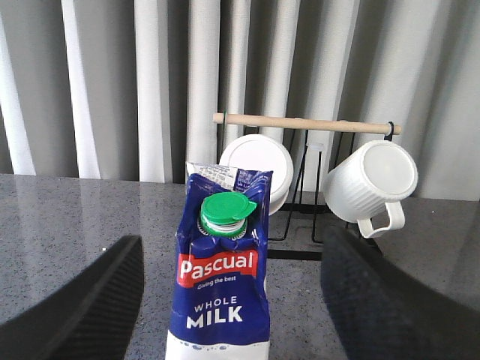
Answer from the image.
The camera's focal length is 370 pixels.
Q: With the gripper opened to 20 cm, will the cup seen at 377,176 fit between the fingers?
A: Yes.
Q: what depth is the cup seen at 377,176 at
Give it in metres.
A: Around 0.423 m.
